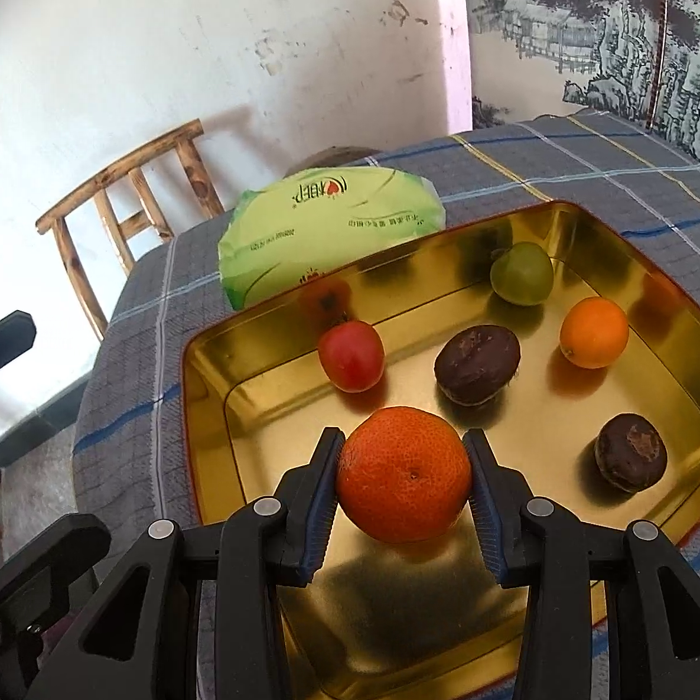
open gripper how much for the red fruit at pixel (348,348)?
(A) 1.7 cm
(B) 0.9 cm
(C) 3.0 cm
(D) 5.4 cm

(C) 3.0 cm

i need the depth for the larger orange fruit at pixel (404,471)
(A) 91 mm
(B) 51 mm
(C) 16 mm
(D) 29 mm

(A) 91 mm

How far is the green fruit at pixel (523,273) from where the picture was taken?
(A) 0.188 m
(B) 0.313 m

(A) 0.188 m

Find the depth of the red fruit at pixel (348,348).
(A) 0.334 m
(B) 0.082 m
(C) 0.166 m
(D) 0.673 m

(C) 0.166 m

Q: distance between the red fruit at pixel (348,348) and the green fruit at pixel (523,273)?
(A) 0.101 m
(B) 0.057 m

(A) 0.101 m

